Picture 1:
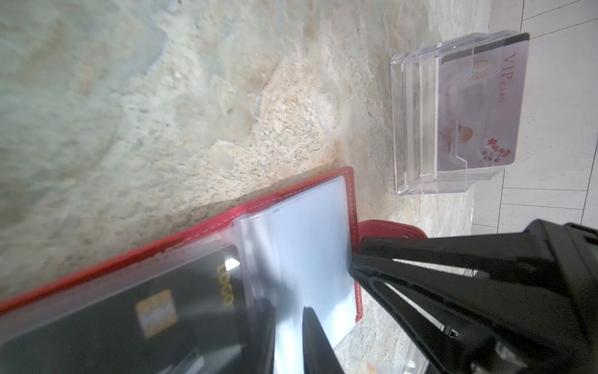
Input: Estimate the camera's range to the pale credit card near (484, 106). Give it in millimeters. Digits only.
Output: 171
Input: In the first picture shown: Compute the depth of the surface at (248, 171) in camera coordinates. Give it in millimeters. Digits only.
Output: 84
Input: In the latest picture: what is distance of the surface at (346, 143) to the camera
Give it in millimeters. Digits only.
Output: 129
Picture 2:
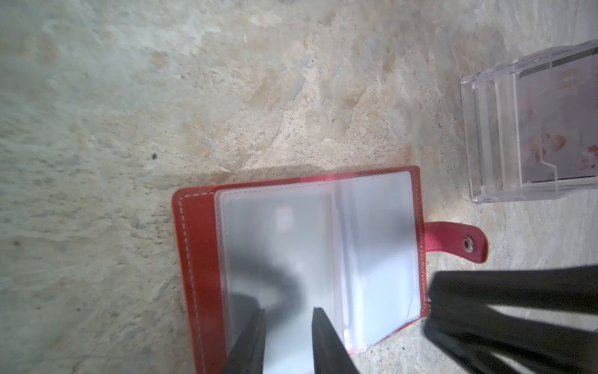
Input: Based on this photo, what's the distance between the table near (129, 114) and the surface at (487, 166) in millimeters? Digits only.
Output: 280
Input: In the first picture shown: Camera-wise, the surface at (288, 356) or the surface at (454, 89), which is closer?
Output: surface at (288, 356)
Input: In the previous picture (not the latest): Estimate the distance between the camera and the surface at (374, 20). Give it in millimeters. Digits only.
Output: 138
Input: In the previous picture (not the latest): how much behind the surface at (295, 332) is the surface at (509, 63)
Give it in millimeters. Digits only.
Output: 52
